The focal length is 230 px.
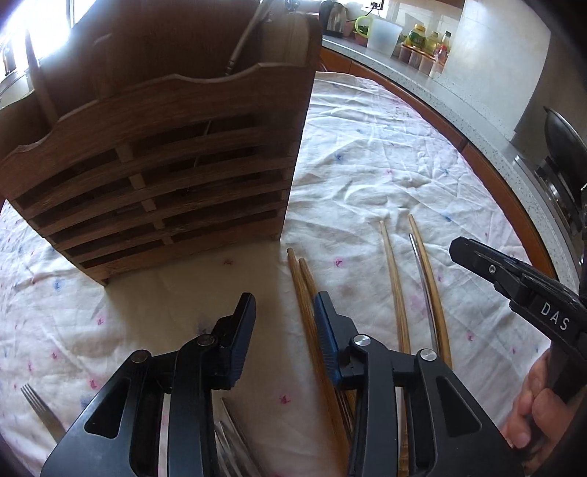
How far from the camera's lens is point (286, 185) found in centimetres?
11.7

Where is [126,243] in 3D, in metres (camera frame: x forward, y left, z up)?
(0.103, 0.085, -0.001)

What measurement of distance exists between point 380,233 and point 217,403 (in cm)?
16.8

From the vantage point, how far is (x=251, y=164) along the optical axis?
0.097 metres

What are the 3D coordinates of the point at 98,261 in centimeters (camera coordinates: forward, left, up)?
(10.5, 11.3, -1.2)

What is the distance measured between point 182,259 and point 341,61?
806 mm

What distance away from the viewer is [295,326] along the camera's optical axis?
129 mm

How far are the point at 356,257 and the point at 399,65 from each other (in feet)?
2.429

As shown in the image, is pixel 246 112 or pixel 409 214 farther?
pixel 409 214

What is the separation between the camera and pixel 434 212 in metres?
0.195

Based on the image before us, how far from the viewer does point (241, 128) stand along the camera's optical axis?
0.258 ft

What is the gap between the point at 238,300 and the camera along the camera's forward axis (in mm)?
134

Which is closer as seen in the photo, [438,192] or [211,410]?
[211,410]

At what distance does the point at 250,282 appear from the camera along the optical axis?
0.141 m

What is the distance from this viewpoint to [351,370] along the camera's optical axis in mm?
66

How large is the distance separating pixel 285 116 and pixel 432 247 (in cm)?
17.1

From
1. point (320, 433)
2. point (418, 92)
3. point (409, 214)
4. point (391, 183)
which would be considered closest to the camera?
point (320, 433)
